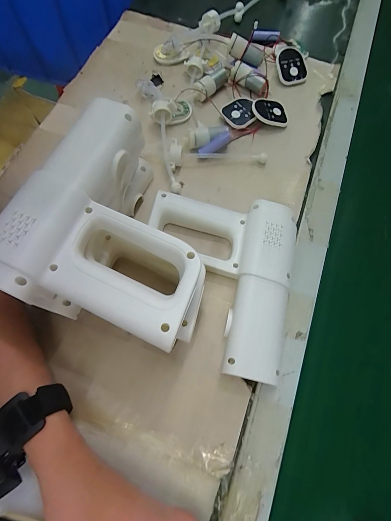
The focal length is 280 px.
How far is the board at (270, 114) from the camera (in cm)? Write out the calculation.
Edges: (251, 108), (287, 117)
Actual span ≈ 5.5 cm
Span in pixels = √((287 - 251)² + (117 - 108)²) = 37 px
Distance from the camera = focal length · actual span / span in pixels = 280 · 5.5 / 37 = 41.6 cm
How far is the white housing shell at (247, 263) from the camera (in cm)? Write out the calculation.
Edges: (258, 199), (259, 383)
Actual span ≈ 21.1 cm
Span in pixels = √((259 - 258)² + (383 - 199)²) = 184 px
Distance from the camera = focal length · actual span / span in pixels = 280 · 21.1 / 184 = 32.1 cm
